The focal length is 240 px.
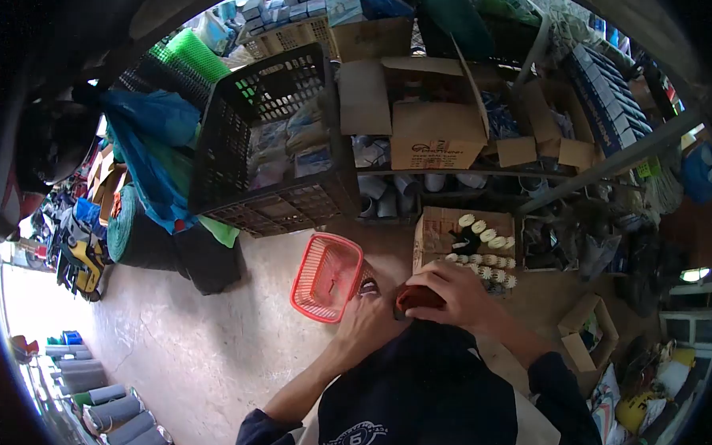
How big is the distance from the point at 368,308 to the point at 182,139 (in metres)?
0.499

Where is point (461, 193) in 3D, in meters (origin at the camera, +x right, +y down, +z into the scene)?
(0.503, -0.141, 1.087)

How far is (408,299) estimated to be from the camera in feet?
1.044

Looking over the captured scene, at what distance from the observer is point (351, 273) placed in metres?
1.457

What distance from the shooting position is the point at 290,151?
0.672 m

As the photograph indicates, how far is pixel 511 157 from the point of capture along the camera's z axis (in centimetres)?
55.7

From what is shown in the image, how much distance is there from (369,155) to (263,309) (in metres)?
1.265

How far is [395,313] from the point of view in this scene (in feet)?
1.096

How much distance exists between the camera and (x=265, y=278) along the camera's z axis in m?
1.511

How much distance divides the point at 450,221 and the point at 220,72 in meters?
1.664

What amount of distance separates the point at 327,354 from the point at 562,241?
1422 mm

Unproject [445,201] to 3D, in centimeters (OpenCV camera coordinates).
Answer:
(42.7, -10.1, 110.6)

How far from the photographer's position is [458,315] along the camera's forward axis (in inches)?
12.34

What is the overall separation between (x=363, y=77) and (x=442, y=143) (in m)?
0.283

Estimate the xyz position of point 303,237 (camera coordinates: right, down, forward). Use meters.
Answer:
(-0.325, 0.092, 1.502)

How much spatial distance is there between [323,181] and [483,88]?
61.8cm

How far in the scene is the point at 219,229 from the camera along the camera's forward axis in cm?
53.1

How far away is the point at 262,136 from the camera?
0.721 meters
